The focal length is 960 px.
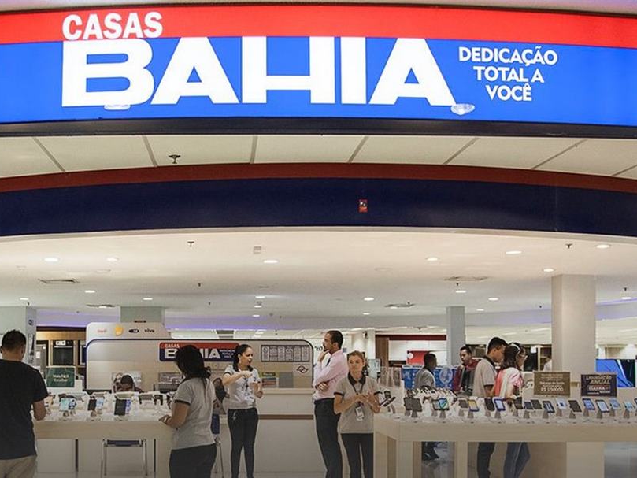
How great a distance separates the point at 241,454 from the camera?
9.93 m

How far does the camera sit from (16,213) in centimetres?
827

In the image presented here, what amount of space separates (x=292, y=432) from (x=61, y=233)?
11.7ft

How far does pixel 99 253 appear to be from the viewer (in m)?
10.3

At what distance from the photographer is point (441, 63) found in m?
4.14

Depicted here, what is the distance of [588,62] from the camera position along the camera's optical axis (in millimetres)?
4345

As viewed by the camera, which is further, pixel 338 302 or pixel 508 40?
pixel 338 302

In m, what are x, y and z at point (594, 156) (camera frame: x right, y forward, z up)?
(2.02, 7.05, 0.61)

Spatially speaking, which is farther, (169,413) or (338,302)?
(338,302)

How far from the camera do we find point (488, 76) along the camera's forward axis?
414 centimetres

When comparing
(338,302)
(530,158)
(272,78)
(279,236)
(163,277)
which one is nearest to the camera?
(272,78)

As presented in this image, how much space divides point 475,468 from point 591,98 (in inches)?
269

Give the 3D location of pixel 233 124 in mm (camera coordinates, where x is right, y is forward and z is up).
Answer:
(-342, 3866, 459)

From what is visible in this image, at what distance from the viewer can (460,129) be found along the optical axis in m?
3.96

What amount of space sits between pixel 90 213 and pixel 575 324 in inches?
278

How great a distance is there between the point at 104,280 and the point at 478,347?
7.30m

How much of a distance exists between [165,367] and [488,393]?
17.4 feet

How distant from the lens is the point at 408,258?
10.7 meters

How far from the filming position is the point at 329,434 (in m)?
7.99

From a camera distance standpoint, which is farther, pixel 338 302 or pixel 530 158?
pixel 338 302

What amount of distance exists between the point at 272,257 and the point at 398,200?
3.12 meters

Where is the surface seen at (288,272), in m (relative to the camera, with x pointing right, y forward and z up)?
(-0.40, 12.72, -0.45)

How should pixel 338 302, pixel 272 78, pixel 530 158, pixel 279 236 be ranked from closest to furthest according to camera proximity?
1. pixel 272 78
2. pixel 530 158
3. pixel 279 236
4. pixel 338 302
